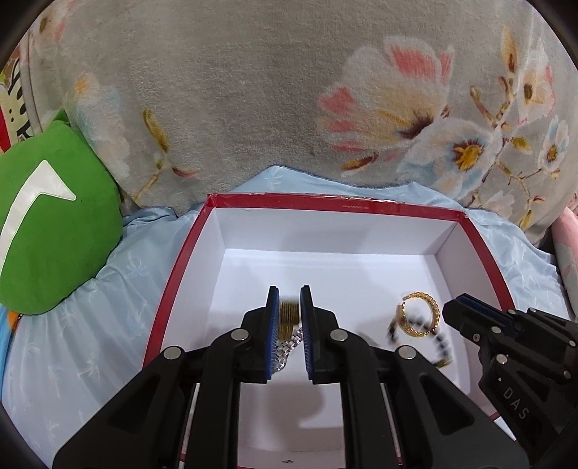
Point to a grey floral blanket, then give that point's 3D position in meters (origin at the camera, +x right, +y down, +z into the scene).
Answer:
(289, 90), at (0.001, -0.167, 0.221)

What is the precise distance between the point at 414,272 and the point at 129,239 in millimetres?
437

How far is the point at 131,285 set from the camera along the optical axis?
0.232m

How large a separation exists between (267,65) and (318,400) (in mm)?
350

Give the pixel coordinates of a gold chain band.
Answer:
[289, 318]

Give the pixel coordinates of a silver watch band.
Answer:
(285, 352)

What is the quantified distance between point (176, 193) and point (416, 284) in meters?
0.385

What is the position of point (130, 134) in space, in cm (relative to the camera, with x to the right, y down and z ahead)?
(-22.4, -14.2, 23.3)

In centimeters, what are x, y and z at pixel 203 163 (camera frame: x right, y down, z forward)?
(-12.2, -10.1, 29.1)

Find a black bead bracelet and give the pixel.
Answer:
(419, 327)

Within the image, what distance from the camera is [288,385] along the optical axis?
17.7 cm

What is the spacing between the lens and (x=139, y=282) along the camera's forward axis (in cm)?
23.6

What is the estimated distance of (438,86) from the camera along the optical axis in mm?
189

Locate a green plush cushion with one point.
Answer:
(47, 224)

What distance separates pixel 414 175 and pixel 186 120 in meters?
0.352

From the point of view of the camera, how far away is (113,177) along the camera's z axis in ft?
0.912

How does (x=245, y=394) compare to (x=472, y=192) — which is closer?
(x=245, y=394)

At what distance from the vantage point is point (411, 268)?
274mm

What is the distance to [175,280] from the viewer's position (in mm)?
162

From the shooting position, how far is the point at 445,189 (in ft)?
1.060

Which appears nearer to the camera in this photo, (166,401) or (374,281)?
(166,401)

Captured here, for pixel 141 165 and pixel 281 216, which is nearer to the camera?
pixel 281 216
